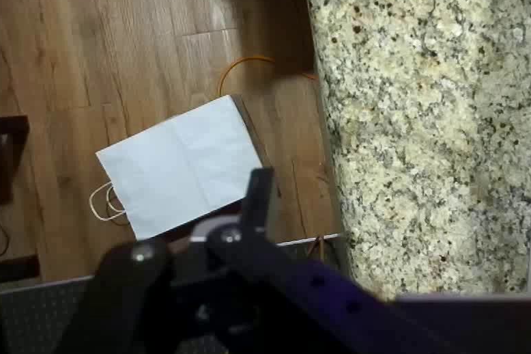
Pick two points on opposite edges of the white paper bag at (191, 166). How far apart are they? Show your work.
True size ≈ 35.6 cm
Edge pixels: (117, 197), (254, 140)
Size in the image = √((254 - 117)² + (197 - 140)²) = 148 px
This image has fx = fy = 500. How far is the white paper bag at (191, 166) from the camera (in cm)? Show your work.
Distance = focal length × true size / size in the image = 500 × 35.6 / 148 = 120.3 cm
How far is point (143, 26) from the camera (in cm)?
129.2
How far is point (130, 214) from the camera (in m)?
1.20
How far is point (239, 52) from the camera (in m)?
1.31
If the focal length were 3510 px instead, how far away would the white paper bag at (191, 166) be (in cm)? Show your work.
Distance = focal length × true size / size in the image = 3510 × 35.6 / 148 = 844.3 cm
